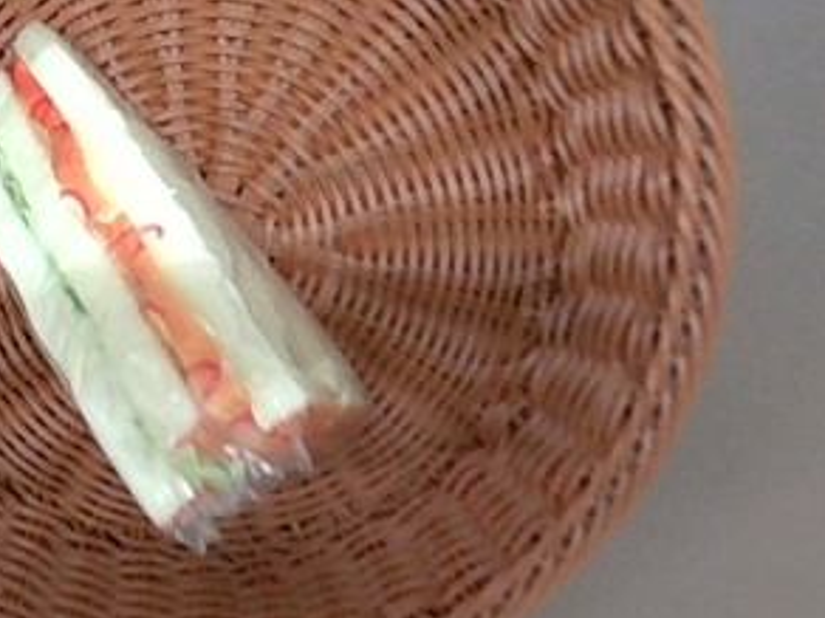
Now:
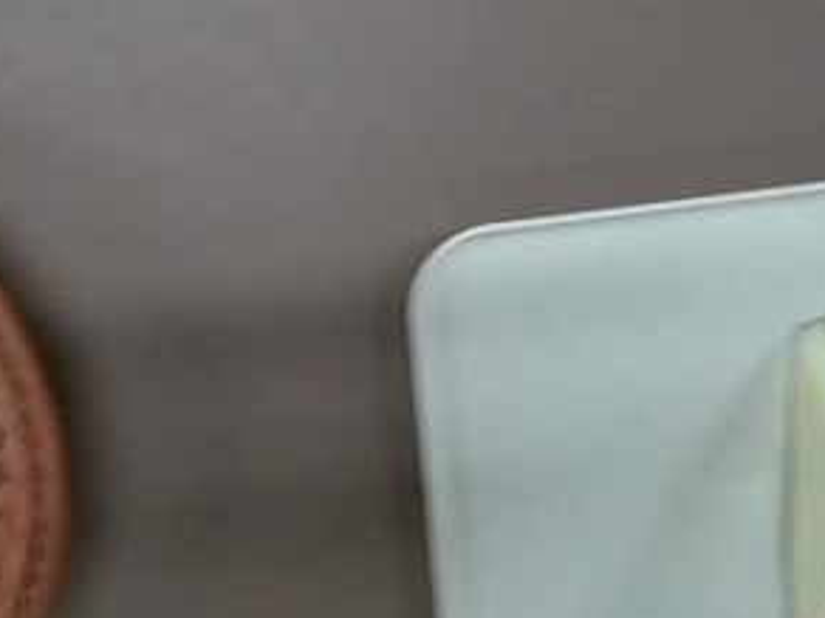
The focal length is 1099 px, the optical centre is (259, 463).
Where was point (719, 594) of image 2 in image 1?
out of view
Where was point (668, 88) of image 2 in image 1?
out of view
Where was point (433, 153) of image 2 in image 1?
out of view
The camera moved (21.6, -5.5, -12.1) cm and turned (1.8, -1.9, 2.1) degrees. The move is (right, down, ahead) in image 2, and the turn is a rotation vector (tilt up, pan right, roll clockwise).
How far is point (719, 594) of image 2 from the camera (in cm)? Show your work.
Match in image 1: out of view, so can't triangulate
Depth ≈ 48.8 cm
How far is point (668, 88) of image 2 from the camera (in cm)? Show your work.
Match in image 1: out of view, so can't triangulate
Depth ≈ 42.6 cm
